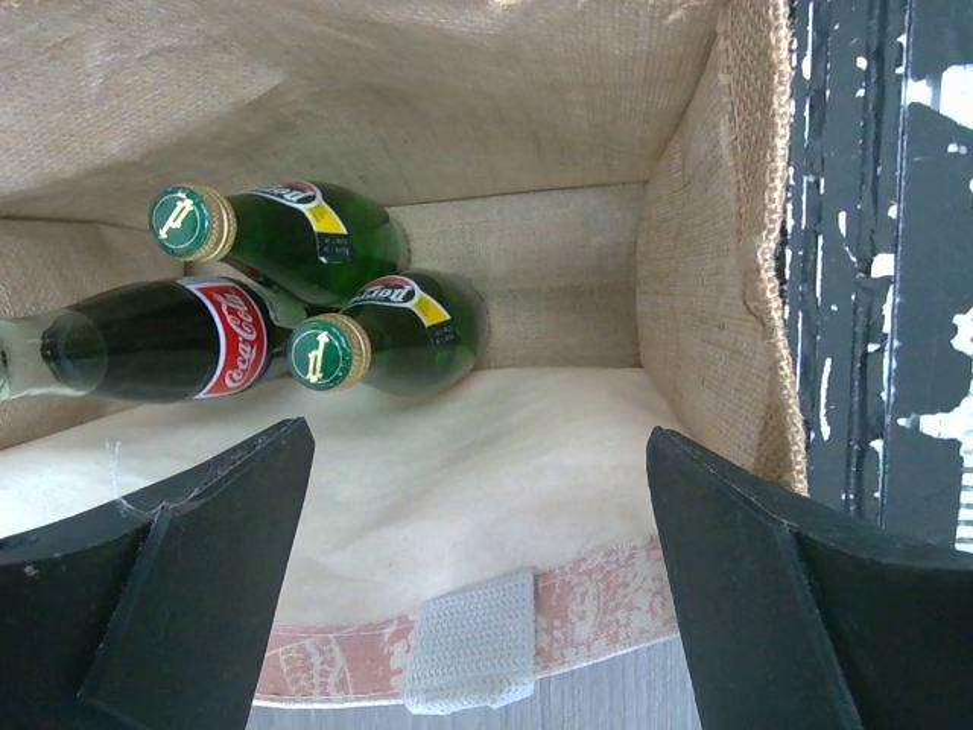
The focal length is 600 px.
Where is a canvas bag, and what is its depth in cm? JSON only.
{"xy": [579, 155], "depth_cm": 31.4}
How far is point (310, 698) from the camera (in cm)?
16.4
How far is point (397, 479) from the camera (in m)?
0.269
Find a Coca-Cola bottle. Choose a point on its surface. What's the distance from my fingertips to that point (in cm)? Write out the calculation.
Where the fingertips would meet: pixel (478, 435), depth ~ 14.9 cm
Coca-Cola bottle: pixel (184, 338), depth ~ 24.4 cm
Ahead = object depth - fingertip depth = 24.4 - 14.9 = 9.5 cm
Right of the fingertips ~ -12.2 cm
Down from the fingertips ~ -2.9 cm
Distance = sqrt(ahead**2 + right**2 + down**2) = sqrt(9.5**2 + (-12.2)**2 + (-2.9)**2) = 15.7 cm
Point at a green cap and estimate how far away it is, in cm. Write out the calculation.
Pixel: (329, 350)
Opposite edges: (288, 352), (370, 352)
Apparent span = 370 - 288 = 82 px
Actual span ~ 2.8 cm
Depth = focal length * actual span / apparent span = 600 * 2.8 / 82 = 20.5 cm
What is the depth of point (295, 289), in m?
0.290
